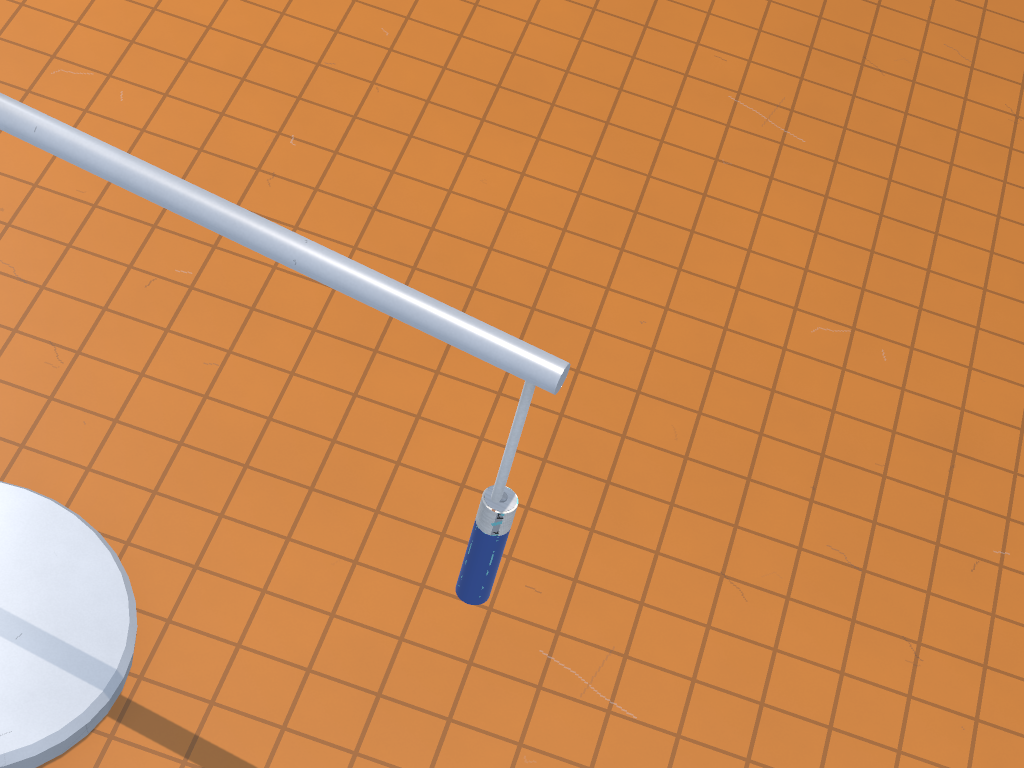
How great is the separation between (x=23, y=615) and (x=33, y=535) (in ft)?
0.120

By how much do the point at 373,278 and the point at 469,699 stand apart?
0.278m

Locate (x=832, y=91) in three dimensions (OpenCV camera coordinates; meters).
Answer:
(0.161, -0.147, 1.132)

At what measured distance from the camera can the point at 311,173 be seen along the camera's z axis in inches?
40.00

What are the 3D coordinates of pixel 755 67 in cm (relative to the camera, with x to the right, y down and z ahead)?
(12.2, -15.9, 113.3)

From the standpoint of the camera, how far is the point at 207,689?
0.819m

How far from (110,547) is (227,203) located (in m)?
0.262

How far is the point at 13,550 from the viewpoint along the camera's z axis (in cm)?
82.7

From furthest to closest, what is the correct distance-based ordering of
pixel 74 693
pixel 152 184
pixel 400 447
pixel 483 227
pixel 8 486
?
pixel 483 227
pixel 400 447
pixel 8 486
pixel 74 693
pixel 152 184

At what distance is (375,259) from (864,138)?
0.896 ft

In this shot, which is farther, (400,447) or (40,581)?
(400,447)

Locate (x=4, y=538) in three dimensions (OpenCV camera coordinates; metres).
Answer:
(-0.187, 0.057, 0.829)

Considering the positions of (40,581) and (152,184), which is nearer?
(152,184)

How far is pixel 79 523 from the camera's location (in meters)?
0.841

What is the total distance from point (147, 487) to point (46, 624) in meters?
0.087

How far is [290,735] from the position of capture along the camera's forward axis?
2.666ft

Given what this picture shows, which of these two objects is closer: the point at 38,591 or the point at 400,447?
the point at 38,591

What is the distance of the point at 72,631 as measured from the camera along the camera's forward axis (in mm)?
808

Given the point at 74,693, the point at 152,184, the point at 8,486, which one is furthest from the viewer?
the point at 8,486

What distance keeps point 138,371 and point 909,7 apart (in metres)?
0.497

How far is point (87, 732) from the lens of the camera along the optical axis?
791mm

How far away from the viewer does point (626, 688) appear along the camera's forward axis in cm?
85.6

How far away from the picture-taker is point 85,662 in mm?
800
